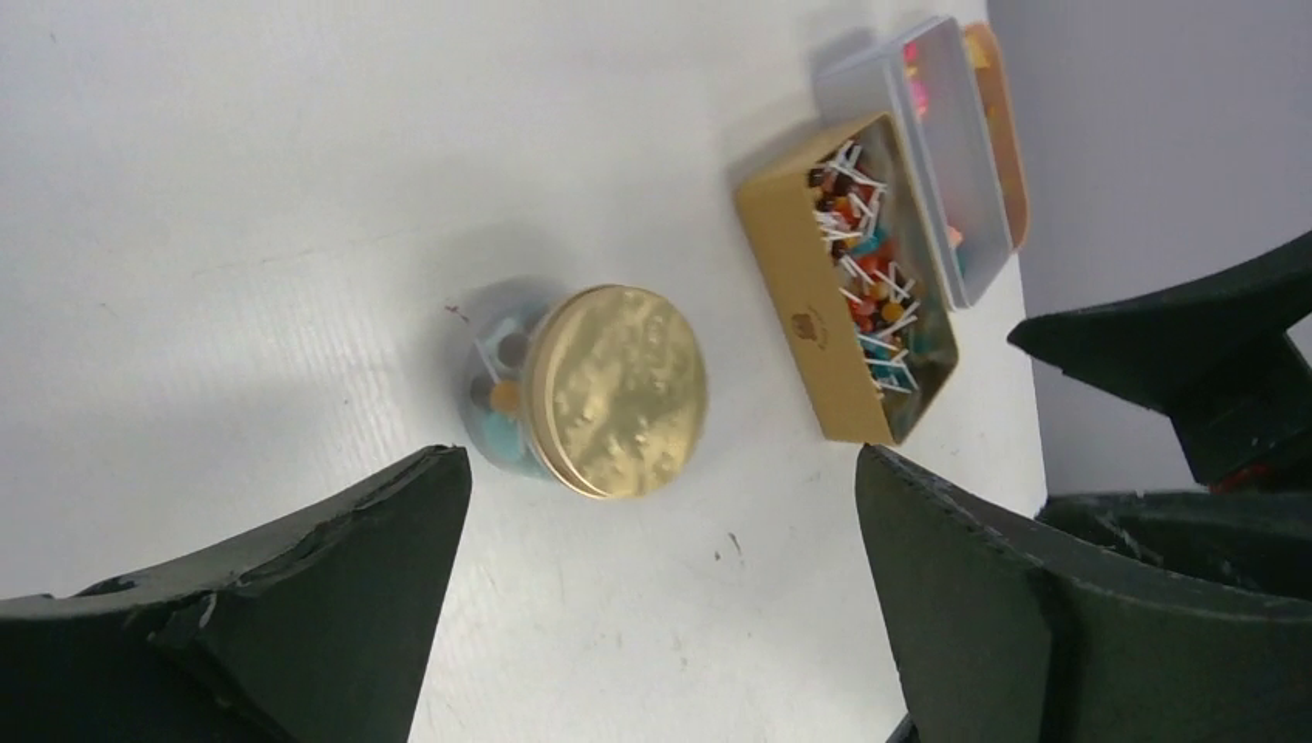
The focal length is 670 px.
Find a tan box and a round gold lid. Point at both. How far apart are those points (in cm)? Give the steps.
Tan box: at (867, 417), depth ≈ 42.0 cm
Round gold lid: at (613, 393), depth ≈ 25.0 cm
Offset in the image plane ≈ 14.7 cm
Depth offset = 42.0 − 25.0 = 17.0 cm
Straight-line distance = √(offset in the image plane² + depth offset²) = √(14.7² + 17.0²) = 22.5 cm
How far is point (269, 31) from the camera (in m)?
0.23
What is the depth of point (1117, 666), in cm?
6.2
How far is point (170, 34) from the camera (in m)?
0.21
